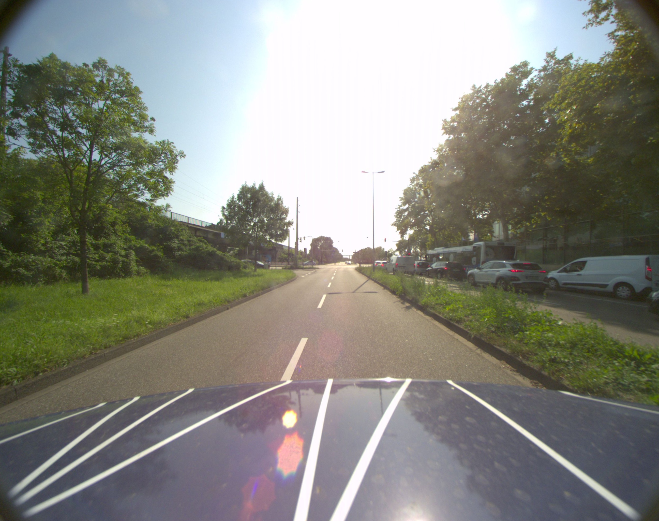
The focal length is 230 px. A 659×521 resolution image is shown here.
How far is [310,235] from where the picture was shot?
4577cm

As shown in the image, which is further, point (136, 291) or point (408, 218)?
point (408, 218)

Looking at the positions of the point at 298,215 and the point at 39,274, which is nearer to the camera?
the point at 39,274

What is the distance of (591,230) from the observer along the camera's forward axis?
30.2m

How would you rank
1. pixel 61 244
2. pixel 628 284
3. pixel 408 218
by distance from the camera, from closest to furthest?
pixel 628 284, pixel 61 244, pixel 408 218

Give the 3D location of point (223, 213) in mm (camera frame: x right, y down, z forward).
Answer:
(-9371, -4382, 20268)

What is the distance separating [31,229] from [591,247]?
169 feet

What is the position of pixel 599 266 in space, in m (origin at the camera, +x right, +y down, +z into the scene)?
(11.84, 0.18, 10.18)

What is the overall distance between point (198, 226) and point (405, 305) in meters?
36.7

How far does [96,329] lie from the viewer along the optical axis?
510 cm

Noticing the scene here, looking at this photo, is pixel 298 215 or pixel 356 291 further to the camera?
pixel 298 215

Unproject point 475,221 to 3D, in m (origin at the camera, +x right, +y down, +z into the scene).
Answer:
(17.32, -5.03, 27.78)

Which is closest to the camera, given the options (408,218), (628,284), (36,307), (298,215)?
(36,307)

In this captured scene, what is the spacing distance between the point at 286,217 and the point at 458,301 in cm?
1807

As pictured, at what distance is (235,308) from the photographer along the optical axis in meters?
8.18

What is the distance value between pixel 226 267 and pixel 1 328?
15.6 m

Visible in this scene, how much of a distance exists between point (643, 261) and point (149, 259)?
22.5 metres

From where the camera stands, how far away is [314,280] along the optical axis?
62.9 feet

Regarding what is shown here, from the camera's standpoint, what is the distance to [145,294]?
9107 mm

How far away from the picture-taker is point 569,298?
1009 cm

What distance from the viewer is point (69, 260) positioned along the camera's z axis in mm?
9526

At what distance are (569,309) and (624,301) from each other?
4.16 metres

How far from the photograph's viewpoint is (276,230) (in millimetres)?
20578
